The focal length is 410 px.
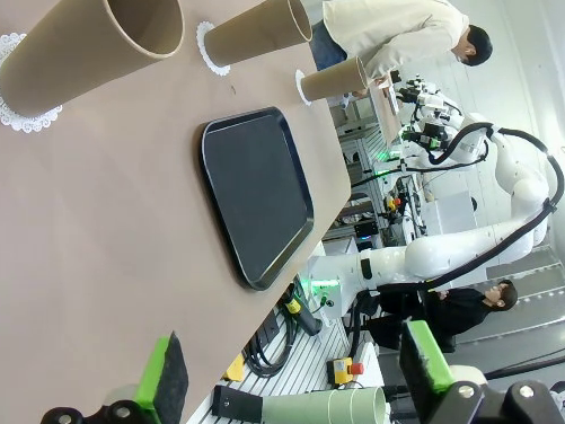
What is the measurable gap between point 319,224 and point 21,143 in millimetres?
776

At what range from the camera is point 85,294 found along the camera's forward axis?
32.9 cm

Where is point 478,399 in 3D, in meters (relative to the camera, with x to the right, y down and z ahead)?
(0.055, 0.054, 0.098)

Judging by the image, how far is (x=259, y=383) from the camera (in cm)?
85.3

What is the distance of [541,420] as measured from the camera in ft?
0.280

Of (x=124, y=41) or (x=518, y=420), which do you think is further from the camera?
(x=124, y=41)

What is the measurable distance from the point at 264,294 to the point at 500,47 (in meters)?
4.620

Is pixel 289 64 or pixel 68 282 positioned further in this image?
pixel 289 64

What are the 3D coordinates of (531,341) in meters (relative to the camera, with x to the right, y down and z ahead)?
(2.346, 1.245, 3.250)

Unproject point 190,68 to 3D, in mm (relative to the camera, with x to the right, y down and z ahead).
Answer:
(-141, -216, 582)

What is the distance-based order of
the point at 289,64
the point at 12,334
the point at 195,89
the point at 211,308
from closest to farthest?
the point at 12,334 < the point at 211,308 < the point at 195,89 < the point at 289,64

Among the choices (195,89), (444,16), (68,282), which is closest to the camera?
(68,282)

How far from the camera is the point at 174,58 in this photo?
1.789 ft

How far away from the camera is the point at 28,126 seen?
0.299 m

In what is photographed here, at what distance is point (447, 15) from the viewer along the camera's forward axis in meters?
1.607

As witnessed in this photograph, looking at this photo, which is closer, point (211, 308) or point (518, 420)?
point (518, 420)

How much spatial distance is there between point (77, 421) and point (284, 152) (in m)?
0.829

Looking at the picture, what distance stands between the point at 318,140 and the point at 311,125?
55 mm

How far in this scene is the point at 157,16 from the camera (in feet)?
0.899

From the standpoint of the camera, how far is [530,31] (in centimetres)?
354.2

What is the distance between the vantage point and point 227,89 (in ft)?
2.291

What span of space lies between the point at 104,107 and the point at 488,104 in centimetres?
468.6

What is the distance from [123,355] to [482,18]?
16.279 feet
